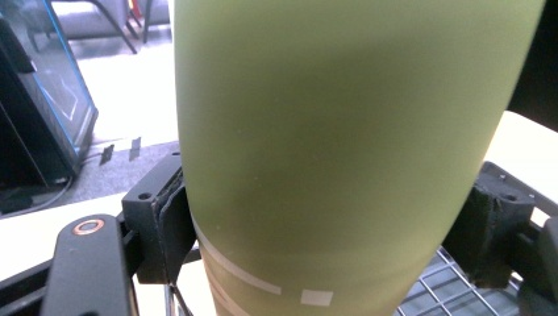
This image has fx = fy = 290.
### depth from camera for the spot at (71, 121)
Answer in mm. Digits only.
1373

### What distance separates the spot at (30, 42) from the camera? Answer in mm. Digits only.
1136

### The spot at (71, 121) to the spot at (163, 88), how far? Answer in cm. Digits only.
83.0

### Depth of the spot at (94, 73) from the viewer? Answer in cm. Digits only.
234.0

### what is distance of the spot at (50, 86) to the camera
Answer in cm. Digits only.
122.7

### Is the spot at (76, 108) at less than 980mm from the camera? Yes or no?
no

